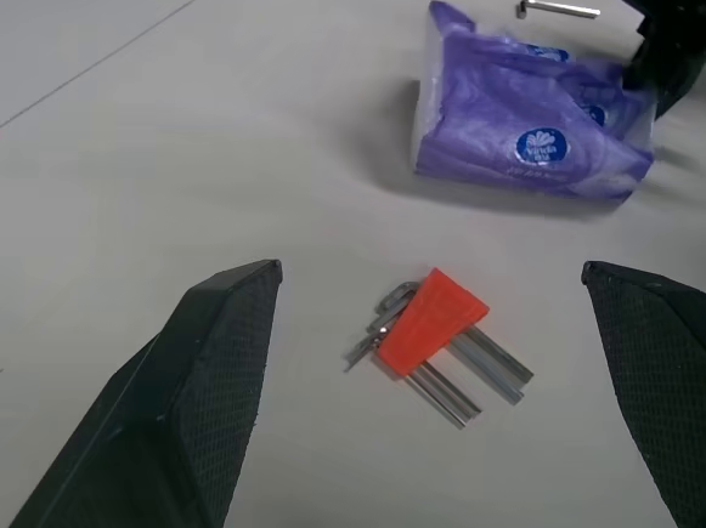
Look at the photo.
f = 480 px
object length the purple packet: 12.5 cm
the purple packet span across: 7.8 cm
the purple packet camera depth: 24.8 cm
